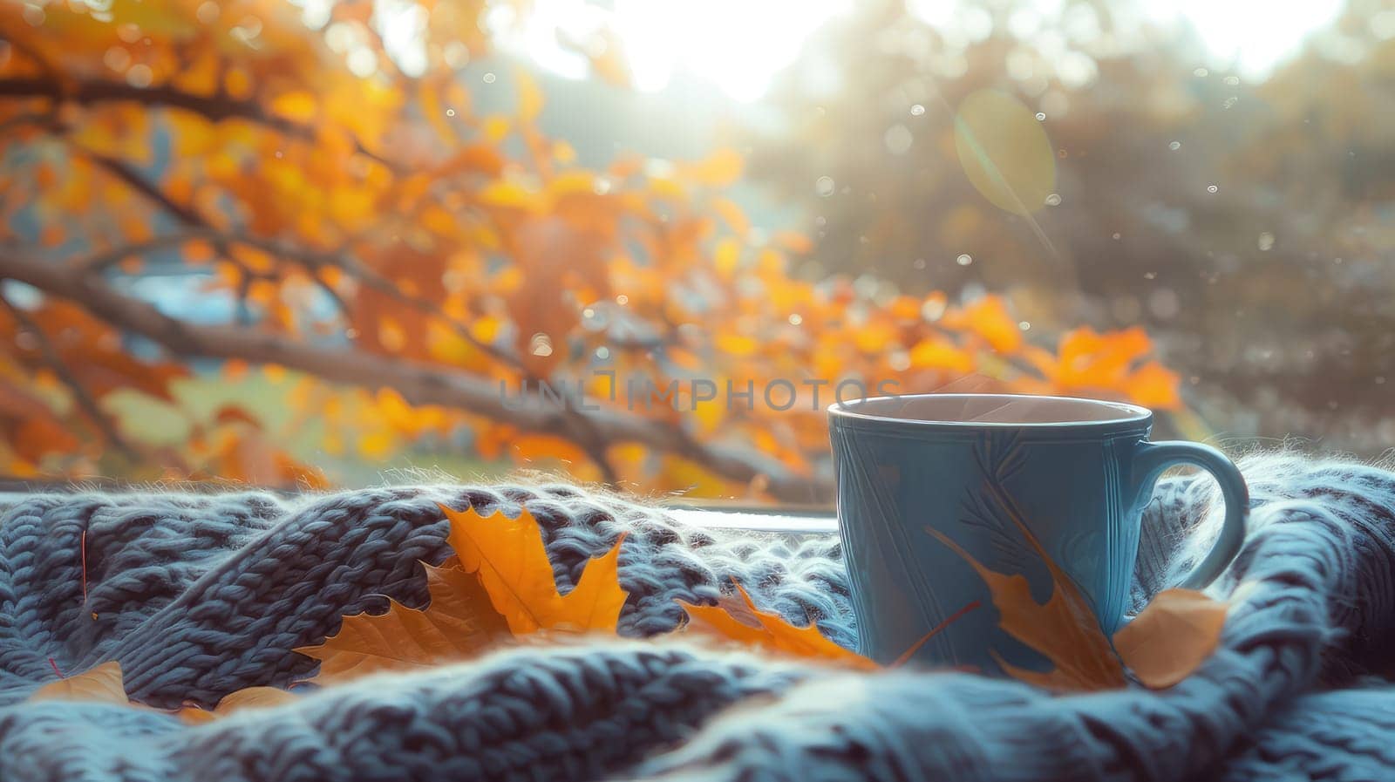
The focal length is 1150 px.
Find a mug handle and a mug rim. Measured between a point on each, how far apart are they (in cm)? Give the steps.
Mug handle: pixel (1229, 493), depth: about 31.5 cm
Mug rim: pixel (1120, 423), depth: about 31.3 cm
Difference in the image plane: about 3.6 cm
Depth difference = 31.5 - 31.3 = 0.2 cm
Distance = sqrt(difference in the image plane^2 + depth difference^2) = sqrt(3.6^2 + 0.2^2) = 3.6 cm
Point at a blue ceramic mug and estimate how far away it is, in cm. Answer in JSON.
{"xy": [1001, 514], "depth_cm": 31.0}
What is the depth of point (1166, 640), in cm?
28.3
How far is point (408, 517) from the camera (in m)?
0.37
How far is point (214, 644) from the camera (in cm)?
35.1
